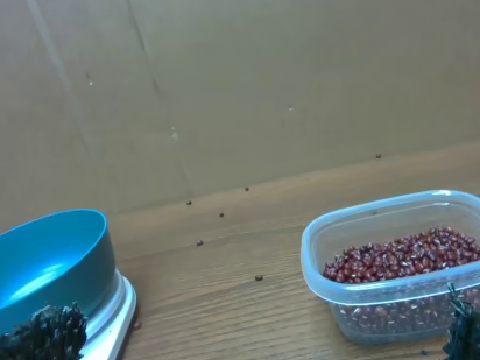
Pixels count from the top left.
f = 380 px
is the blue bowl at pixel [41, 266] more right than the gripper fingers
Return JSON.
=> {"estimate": false}
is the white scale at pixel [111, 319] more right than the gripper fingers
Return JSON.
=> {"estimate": false}
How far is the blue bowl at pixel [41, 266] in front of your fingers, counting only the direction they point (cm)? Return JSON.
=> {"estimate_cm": 27.8}
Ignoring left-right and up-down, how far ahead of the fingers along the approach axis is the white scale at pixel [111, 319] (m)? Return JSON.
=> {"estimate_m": 0.204}
